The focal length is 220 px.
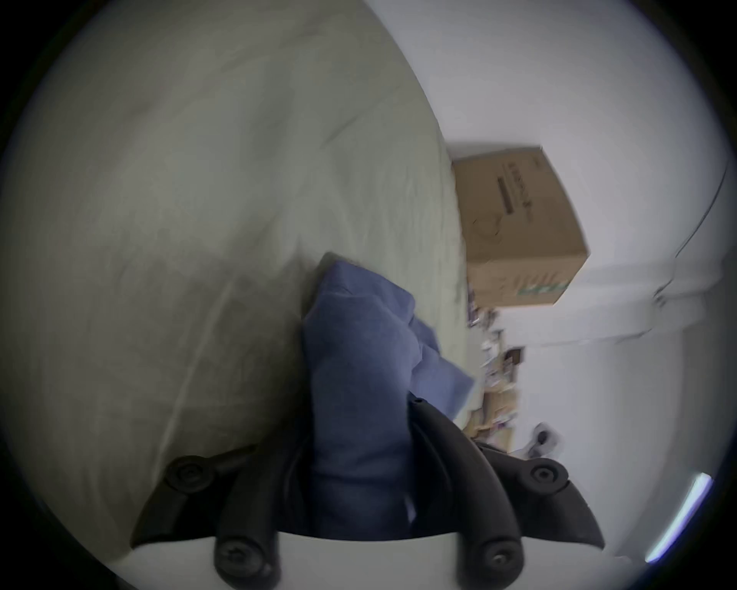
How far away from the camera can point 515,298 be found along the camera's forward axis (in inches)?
36.42

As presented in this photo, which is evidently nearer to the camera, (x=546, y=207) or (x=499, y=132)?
(x=546, y=207)

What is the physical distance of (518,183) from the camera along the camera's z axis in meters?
0.69

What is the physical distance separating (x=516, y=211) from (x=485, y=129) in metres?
0.43

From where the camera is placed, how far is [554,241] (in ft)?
1.84

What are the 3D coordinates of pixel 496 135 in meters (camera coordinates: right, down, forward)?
(0.591, -0.741, 0.712)

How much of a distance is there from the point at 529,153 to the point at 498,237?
535mm

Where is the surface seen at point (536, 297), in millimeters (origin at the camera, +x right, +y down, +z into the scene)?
(828, 9, 874)

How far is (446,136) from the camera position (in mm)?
787

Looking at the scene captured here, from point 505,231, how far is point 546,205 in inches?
8.65

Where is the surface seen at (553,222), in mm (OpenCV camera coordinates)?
(671, -268, 578)

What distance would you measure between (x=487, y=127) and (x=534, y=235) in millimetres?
549

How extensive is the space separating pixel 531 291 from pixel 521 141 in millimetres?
724

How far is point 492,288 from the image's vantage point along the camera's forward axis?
0.87 meters

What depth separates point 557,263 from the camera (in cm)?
58.2

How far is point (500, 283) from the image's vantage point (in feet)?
2.64

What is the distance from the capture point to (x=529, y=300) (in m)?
0.92

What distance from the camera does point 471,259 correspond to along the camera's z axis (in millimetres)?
719

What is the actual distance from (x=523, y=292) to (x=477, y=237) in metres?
0.38
